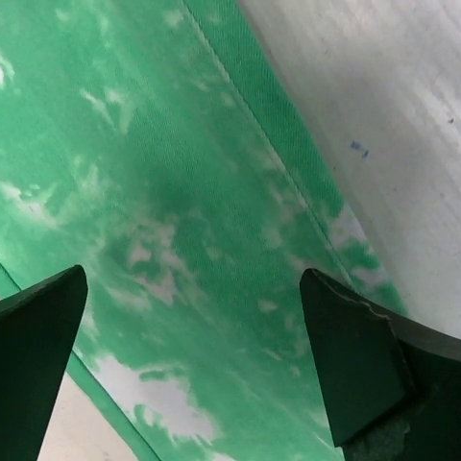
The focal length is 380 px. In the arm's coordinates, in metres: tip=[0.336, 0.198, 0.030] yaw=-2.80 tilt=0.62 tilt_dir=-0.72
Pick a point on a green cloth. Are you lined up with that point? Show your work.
Green cloth: pixel (123, 138)
Going straight down, the gripper lands at: (205, 264)
Offset right in the image ≈ -0.035 m
Offset up in the image ≈ 0.052 m
Image right, in the arm's axes = (cos(yaw), sin(yaw)) = (cos(-2.80), sin(-2.80)) = (-0.942, -0.335)
Image up, in the arm's axes = (-sin(yaw), cos(yaw)) = (0.335, -0.942)
Move = offset right × image right + offset up × image up = -0.035 × (-0.942, -0.335) + 0.052 × (0.335, -0.942) = (0.050, -0.037) m
New position = tip + move = (0.336, 0.198) + (0.050, -0.037) = (0.386, 0.161) m
Distance to move = √(0.050² + (-0.037)²) = 0.062 m
Lined up (within 0.02 m)? 0.062 ≥ 0.02, so no
